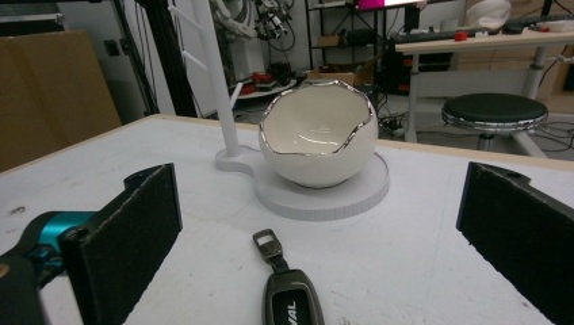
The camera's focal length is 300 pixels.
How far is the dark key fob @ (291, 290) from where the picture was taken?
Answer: 21.5 cm.
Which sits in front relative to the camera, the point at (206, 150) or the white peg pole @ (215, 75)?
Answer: The white peg pole @ (215, 75).
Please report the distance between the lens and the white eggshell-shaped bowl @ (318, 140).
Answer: 38.8 cm.
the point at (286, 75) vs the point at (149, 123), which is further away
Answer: The point at (286, 75).
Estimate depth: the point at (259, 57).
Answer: 347.5 cm.
